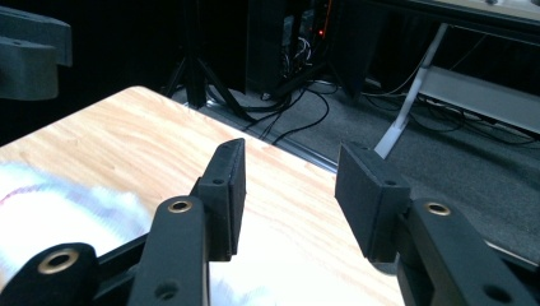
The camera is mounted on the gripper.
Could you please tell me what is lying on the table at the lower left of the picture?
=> A white cloth
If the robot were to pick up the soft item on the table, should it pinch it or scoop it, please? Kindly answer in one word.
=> Pinch
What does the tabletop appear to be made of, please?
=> Light wood or wood-look laminate
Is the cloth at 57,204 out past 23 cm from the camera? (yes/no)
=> yes
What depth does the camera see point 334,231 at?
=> 33.9 cm
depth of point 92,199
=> 34.0 cm
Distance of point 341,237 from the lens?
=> 33.4 cm
